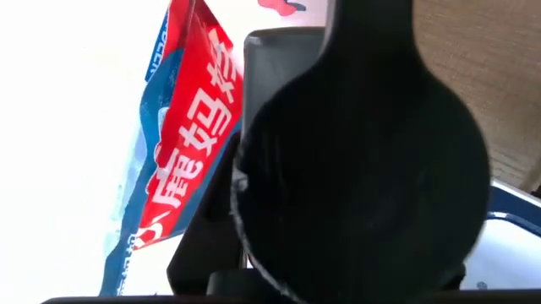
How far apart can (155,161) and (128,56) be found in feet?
0.624

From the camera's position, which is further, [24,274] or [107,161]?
[107,161]

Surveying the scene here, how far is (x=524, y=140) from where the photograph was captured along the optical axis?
179mm

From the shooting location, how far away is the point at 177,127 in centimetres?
12.5

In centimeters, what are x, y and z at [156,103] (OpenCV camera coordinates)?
(-4.8, -2.0, 11.6)

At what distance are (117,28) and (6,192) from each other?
0.158m

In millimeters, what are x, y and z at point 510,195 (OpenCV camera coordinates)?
(109, 20, 125)

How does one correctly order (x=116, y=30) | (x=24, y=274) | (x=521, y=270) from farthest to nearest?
(x=116, y=30) > (x=24, y=274) > (x=521, y=270)

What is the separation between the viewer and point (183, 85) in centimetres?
12.0

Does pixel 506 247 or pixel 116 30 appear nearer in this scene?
pixel 506 247

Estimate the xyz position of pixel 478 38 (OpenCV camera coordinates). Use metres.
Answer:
(0.151, -0.082, 0.202)

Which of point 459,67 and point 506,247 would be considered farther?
point 459,67

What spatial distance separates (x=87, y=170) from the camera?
0.803 ft

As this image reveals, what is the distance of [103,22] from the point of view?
0.238 metres

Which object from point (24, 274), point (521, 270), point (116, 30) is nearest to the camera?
point (521, 270)

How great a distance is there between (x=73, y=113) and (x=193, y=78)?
0.619ft

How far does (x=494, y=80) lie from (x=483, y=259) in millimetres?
134

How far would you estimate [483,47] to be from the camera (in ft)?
0.655

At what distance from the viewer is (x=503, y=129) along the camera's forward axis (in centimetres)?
18.5

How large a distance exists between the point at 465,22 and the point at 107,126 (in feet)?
1.047

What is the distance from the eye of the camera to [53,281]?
0.622 ft

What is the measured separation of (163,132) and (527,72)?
0.766 feet

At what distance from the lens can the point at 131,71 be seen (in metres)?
0.271
